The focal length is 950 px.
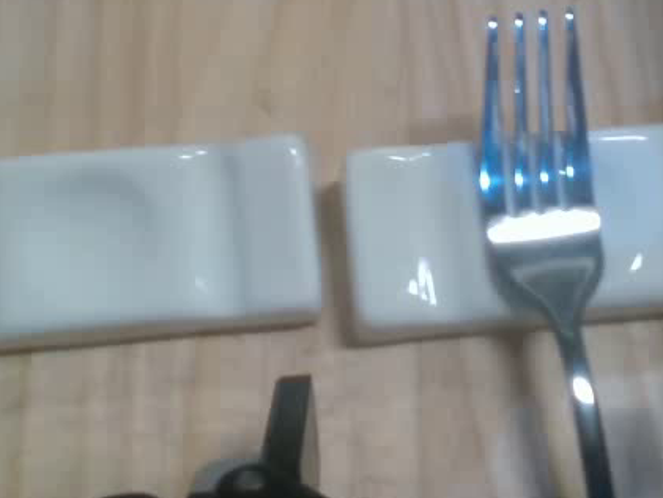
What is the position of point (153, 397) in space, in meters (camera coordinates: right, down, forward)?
(-0.043, 0.036, 0.230)

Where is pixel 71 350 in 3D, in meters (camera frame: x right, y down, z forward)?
(-0.063, 0.025, 0.233)

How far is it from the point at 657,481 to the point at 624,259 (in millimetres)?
53

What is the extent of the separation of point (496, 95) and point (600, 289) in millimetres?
51

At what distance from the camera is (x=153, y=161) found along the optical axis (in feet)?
0.738

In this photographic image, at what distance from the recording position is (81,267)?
0.728 feet

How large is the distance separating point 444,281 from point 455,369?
0.078 feet

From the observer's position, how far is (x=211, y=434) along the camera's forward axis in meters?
0.228

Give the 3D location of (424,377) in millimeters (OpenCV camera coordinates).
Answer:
(22, 31, 230)

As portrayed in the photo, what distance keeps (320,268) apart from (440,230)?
0.098 feet

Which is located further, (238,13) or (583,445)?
(238,13)

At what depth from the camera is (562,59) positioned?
24.5 cm

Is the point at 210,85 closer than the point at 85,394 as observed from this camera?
No

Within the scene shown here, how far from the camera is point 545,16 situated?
245 mm

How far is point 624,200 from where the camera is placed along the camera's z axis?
0.222 meters

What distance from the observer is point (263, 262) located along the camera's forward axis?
0.222 metres

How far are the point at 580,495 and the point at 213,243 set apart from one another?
0.104 meters

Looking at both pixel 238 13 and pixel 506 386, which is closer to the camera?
pixel 506 386

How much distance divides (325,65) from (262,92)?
0.018m

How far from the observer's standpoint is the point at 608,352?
0.231 meters

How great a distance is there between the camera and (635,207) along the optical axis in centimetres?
22.2
